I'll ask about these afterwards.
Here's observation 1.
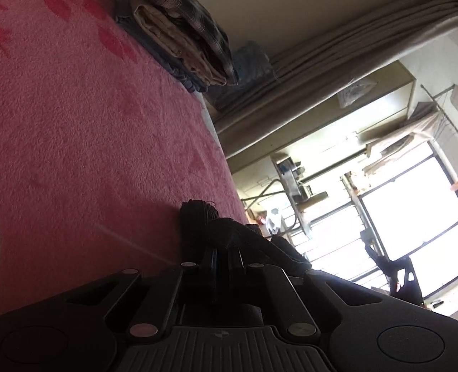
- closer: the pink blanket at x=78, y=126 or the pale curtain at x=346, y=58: The pink blanket.
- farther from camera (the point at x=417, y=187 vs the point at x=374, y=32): The point at x=417, y=187.
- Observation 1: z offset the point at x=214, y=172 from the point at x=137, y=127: 12.8 centimetres.
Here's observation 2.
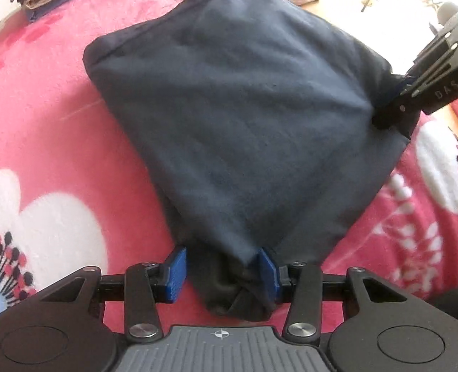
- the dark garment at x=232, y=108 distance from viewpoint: 17.4 centimetres.
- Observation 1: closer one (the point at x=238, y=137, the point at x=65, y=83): The point at x=65, y=83.
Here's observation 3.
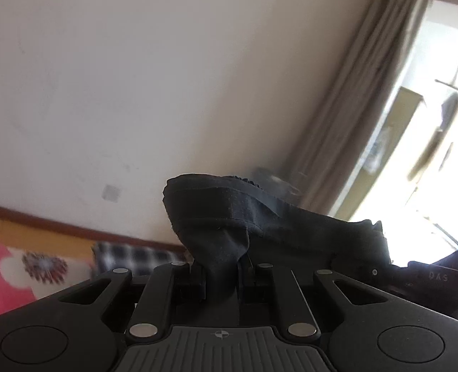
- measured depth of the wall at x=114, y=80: 98.6 centimetres.
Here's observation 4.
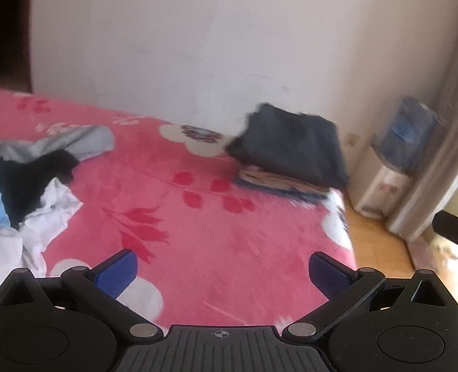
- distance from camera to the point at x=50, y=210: 39.4 centimetres.
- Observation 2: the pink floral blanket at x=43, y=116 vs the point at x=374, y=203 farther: The pink floral blanket at x=43, y=116.
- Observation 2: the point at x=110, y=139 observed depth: 19.3 centimetres.
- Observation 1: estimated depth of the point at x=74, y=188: 13.6 centimetres.
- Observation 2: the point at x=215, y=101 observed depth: 17.4 centimetres.
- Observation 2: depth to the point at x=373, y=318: 6.1 centimetres.
